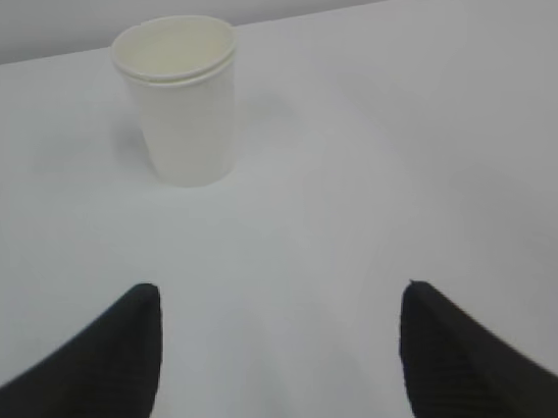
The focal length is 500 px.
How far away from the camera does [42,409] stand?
2.77 inches

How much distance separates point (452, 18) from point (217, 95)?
0.314 metres

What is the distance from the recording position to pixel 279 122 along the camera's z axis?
363 millimetres

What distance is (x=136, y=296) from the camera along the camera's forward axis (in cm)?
10.9

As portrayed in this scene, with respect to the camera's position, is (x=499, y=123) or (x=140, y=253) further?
(x=499, y=123)

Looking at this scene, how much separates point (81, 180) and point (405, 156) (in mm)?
211

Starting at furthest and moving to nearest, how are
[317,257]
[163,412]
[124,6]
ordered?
[124,6] > [317,257] > [163,412]

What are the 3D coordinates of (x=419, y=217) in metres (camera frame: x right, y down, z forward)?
(0.081, 0.005, 0.291)

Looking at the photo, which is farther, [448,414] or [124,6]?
[124,6]

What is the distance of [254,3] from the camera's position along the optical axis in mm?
498

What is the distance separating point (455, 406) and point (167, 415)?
0.499ft

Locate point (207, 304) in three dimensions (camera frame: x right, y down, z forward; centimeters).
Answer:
(-3.5, 4.7, 25.1)

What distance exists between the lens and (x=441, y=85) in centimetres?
39.6

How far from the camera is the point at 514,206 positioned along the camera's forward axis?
11.67 inches

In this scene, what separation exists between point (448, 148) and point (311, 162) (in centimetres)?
9.3

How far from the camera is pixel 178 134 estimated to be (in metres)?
0.282

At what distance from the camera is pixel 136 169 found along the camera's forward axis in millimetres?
328

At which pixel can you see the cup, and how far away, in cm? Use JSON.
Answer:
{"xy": [181, 102], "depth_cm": 26.5}
